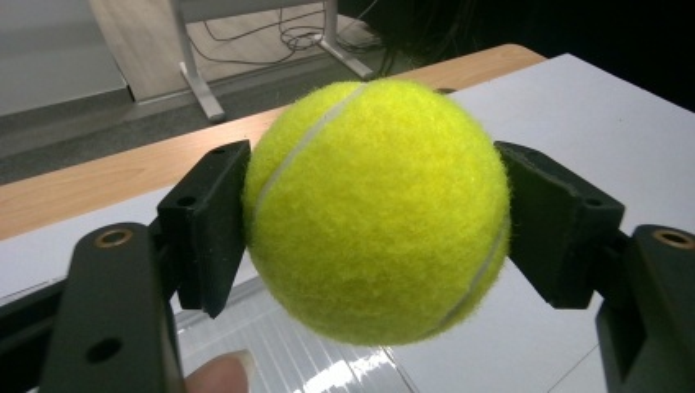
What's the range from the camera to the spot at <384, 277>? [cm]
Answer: 7.8 cm
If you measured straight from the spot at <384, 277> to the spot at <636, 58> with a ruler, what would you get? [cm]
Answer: 144.7 cm
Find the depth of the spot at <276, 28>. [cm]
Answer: 225.0 cm
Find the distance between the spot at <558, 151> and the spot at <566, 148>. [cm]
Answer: 1.5 cm
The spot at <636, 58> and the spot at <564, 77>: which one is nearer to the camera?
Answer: the spot at <564, 77>
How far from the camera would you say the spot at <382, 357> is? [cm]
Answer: 23.0 cm
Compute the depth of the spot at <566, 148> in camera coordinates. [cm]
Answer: 40.8 cm
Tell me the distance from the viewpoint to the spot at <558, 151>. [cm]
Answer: 40.1 cm
